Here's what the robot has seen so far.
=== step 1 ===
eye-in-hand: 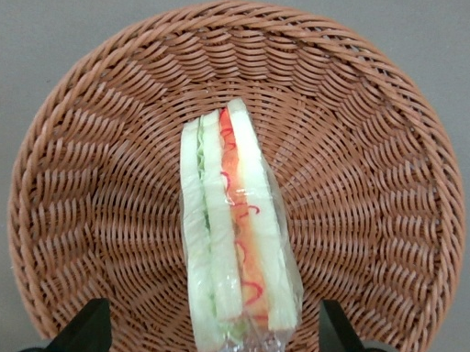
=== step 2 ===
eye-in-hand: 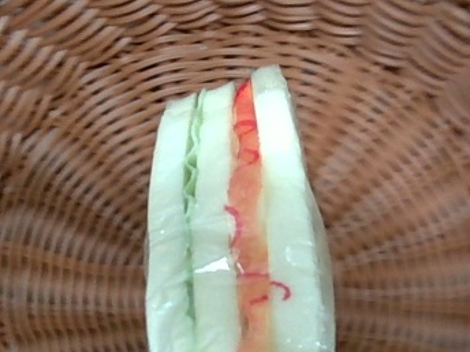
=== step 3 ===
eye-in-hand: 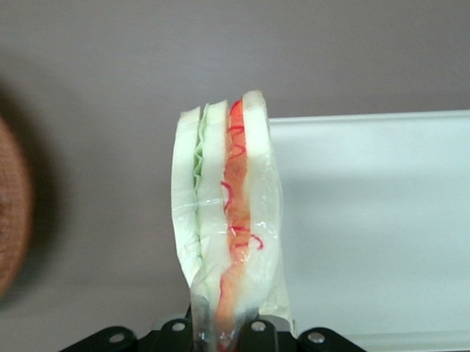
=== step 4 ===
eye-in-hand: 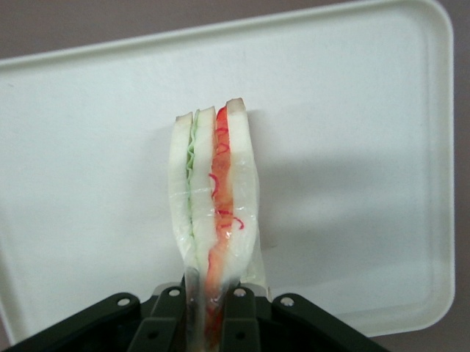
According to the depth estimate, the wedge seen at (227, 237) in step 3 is 5.4 inches from the camera.
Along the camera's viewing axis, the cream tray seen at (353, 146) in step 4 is 8.9 inches out.
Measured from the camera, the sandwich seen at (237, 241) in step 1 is 6.8 inches away.
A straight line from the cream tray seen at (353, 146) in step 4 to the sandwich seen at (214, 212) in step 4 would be 5.7 inches long.
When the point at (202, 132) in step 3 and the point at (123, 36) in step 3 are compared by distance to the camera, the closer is the point at (202, 132) in step 3.
